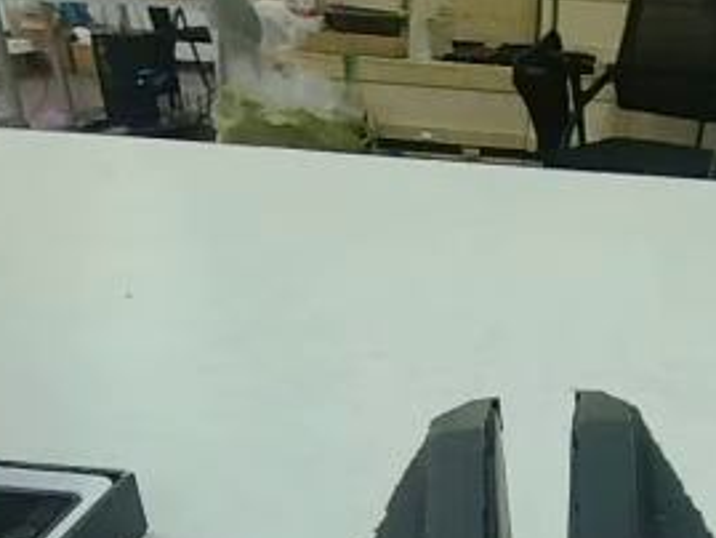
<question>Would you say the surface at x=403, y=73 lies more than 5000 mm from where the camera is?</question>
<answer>No.</answer>
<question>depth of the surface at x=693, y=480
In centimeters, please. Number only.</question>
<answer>25.0</answer>
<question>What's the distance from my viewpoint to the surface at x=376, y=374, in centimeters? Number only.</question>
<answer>34.5</answer>
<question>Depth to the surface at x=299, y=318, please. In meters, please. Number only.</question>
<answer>0.407</answer>
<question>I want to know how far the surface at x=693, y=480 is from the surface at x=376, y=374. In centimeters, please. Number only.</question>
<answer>14.5</answer>
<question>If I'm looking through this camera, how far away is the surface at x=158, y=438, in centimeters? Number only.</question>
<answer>30.3</answer>
